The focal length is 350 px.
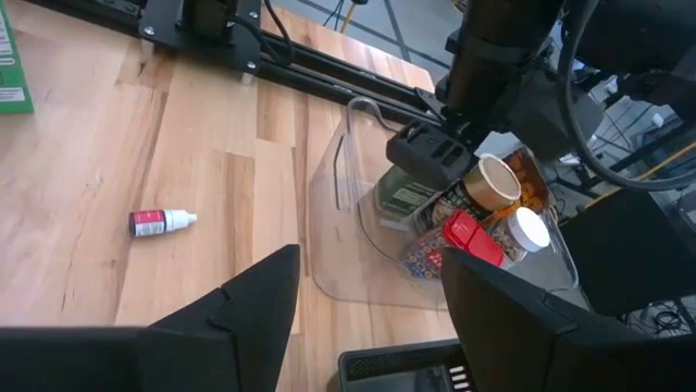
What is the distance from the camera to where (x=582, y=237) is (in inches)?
82.76

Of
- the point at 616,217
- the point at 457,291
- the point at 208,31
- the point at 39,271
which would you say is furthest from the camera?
the point at 616,217

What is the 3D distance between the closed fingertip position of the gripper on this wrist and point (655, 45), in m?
0.187

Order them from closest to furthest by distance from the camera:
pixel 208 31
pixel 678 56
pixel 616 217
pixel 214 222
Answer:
pixel 678 56 → pixel 214 222 → pixel 208 31 → pixel 616 217

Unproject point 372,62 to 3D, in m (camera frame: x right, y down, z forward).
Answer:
(0.046, -0.229, 0.597)

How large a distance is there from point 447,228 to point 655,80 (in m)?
0.182

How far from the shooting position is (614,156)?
2.938 meters

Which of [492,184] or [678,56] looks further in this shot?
[492,184]

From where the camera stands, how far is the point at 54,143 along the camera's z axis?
28.0cm

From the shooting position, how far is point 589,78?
0.786 ft

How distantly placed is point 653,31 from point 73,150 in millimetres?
393

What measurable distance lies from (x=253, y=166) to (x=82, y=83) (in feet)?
0.556

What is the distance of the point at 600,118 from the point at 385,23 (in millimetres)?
2911

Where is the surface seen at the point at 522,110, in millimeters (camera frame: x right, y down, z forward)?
(125, -62, 248)

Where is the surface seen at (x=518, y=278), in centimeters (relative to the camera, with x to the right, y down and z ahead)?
(4.0, 1.8, 8.1)

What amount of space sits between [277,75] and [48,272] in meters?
0.314

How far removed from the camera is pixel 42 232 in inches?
9.63

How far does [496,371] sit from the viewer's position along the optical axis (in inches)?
2.97

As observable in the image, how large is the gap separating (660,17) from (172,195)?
0.343 metres

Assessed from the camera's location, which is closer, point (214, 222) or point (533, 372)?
point (533, 372)

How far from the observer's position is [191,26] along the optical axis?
1.254 ft

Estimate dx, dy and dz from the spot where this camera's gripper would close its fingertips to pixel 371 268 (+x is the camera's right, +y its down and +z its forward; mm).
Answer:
(16, 54, 257)

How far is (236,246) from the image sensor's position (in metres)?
0.308

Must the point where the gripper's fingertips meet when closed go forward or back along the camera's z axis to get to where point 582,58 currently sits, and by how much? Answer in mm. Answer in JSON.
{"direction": "forward", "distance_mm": 97}

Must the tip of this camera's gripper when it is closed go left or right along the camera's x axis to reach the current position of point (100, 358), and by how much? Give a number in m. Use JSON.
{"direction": "left", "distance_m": 0.035}

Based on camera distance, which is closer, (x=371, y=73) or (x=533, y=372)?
(x=533, y=372)

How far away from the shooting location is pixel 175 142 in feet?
1.095
